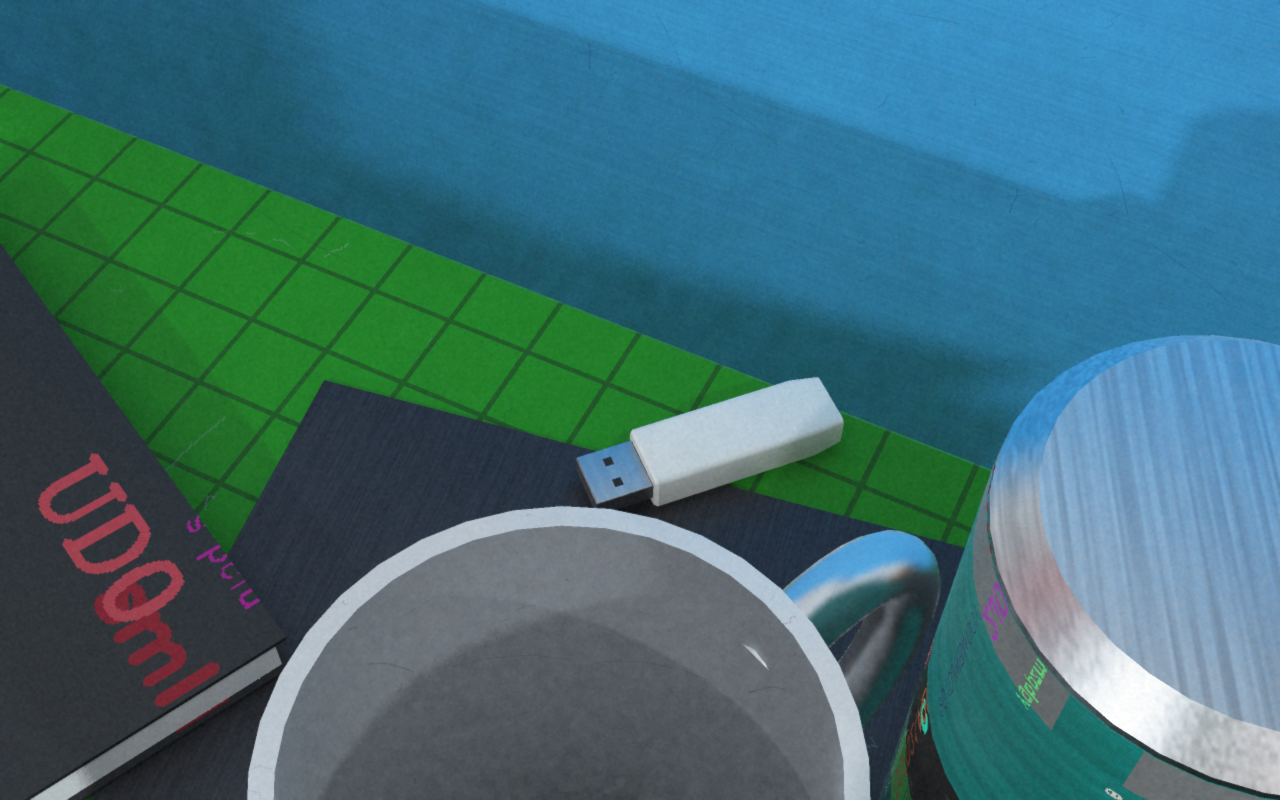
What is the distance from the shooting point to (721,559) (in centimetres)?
19.6

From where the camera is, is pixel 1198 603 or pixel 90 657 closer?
pixel 1198 603

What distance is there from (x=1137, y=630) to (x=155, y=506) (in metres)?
0.205

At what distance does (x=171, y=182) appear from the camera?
1.186 ft

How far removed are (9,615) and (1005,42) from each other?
322mm

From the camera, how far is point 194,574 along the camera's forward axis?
28.3 centimetres

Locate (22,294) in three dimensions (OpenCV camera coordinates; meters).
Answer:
(-0.130, -0.022, 0.324)

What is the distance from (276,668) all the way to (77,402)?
0.233ft

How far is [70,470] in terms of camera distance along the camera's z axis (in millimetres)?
297

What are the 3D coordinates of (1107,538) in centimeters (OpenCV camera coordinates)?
(4.4, 1.3, 14.6)

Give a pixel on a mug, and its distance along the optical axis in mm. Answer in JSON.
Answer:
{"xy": [594, 668], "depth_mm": 230}

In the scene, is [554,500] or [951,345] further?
[951,345]

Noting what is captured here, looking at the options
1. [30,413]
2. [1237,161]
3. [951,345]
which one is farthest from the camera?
[951,345]

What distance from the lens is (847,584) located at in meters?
0.206

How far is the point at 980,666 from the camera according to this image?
15.8 cm

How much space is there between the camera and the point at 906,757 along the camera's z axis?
194 millimetres

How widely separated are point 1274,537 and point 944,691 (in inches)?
1.64

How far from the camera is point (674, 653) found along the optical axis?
0.219 metres
